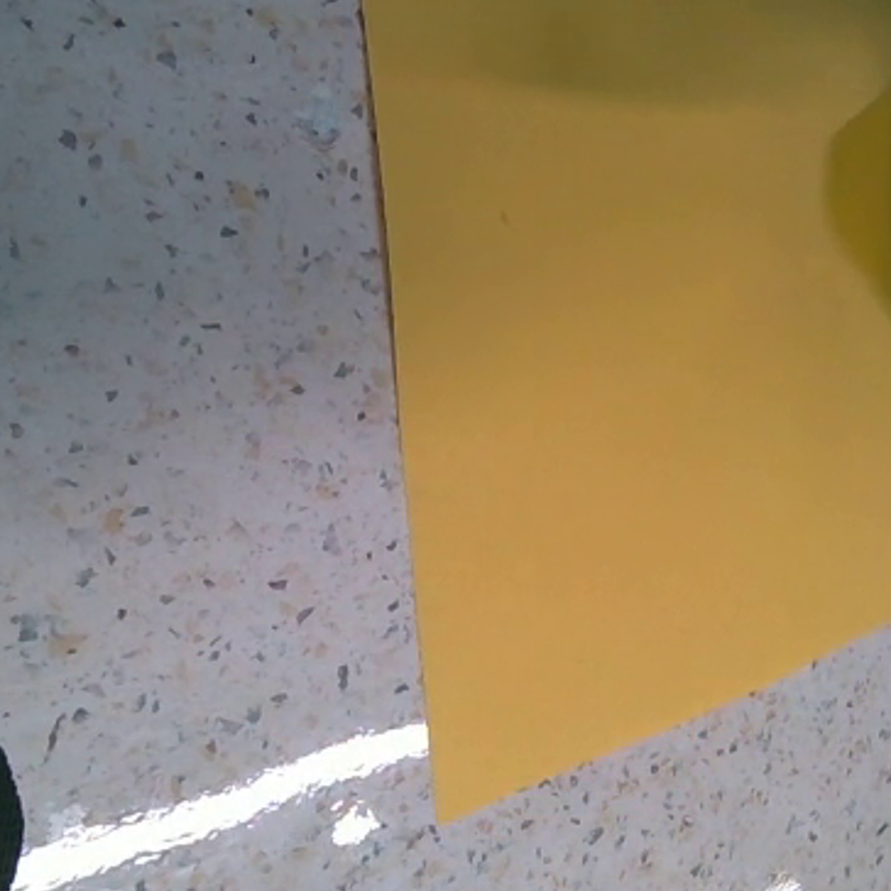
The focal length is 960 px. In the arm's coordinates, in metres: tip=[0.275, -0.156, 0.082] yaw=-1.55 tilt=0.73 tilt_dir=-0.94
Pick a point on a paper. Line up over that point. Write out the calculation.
Paper: pixel (681, 449)
Where the gripper would land: (202, 625)
Offset right in the picture ≈ 0.109 m
Offset up in the picture ≈ 0.022 m
Picture right, in the arm's axes = (cos(yaw), sin(yaw)) = (cos(-1.55), sin(-1.55)) = (0.021, -1.000)
Picture up, in the arm's axes = (-sin(yaw), cos(yaw)) = (1.000, 0.021)
Move = offset right * picture right + offset up * picture up = 0.109 * (0.021, -1.000) + 0.022 * (1.000, 0.021) = (0.024, -0.109) m
Goal = tip + move = (0.275, -0.156) + (0.024, -0.109) = (0.299, -0.265) m
Distance to move = sqrt(0.024^2 + (-0.109)^2) = 0.112 m
Lined up before moving (within 0.02 m)? 0.112 >= 0.02, so no
